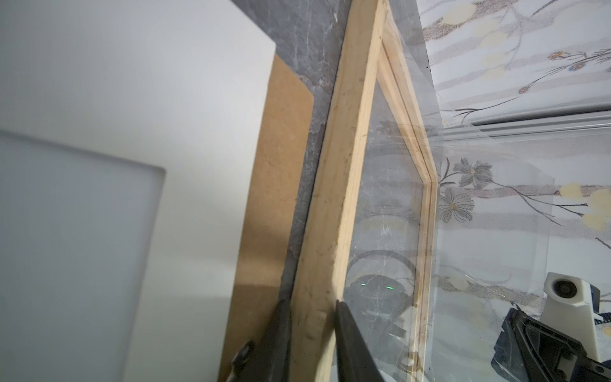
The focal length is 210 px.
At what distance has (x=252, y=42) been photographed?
0.250 ft

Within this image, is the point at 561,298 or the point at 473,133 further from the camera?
the point at 473,133

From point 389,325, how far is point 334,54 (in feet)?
0.82

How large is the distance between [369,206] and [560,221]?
2.149ft

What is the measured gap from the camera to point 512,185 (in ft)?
1.91

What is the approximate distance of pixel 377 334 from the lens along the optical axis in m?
0.20

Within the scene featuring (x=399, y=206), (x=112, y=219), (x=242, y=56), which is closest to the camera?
(x=112, y=219)

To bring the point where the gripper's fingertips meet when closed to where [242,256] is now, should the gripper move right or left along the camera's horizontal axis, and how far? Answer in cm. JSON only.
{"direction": "left", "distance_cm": 2.4}

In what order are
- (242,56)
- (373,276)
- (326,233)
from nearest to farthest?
1. (242,56)
2. (326,233)
3. (373,276)

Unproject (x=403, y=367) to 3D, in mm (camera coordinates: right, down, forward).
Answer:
(125, 230, 293)

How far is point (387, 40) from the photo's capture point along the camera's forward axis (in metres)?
0.16

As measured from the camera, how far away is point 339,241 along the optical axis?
0.310 ft

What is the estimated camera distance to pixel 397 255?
255 mm

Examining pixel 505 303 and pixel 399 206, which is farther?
pixel 505 303

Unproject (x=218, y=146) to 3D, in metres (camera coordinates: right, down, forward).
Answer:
(-0.029, -0.012, 0.066)

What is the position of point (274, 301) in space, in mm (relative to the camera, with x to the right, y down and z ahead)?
(-16, 44, 89)

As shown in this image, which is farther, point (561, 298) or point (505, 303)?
point (505, 303)

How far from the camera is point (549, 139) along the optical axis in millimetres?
556

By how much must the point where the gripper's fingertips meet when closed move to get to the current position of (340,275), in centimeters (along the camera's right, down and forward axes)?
(1.3, -1.5, 0.0)

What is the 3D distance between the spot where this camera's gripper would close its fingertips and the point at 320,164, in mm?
66

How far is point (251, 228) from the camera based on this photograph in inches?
3.08

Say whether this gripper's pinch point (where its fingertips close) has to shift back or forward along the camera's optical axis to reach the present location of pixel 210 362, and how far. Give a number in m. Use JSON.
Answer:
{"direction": "back", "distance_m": 0.026}

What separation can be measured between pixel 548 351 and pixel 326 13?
0.38 metres

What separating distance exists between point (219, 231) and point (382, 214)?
168 millimetres

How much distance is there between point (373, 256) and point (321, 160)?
11.6 centimetres

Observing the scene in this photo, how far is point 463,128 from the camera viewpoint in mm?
645

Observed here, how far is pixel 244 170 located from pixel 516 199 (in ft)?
2.48
